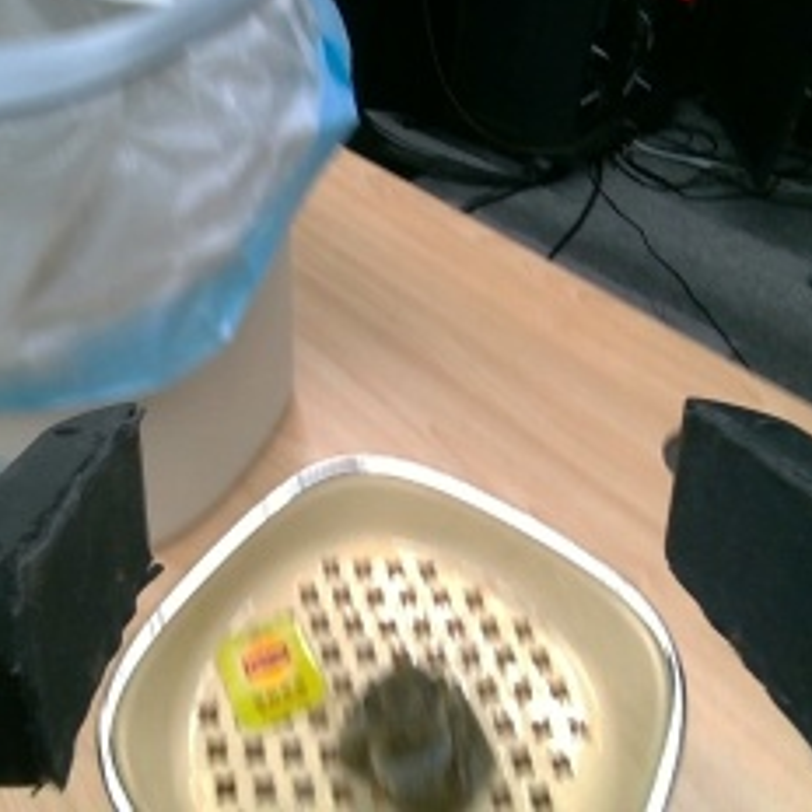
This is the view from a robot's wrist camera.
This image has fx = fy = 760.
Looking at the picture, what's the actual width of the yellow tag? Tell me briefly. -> The width across the yellow tag works out to 0.028 m.
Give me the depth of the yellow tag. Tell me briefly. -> The z-distance from the camera to the yellow tag is 0.237 m.
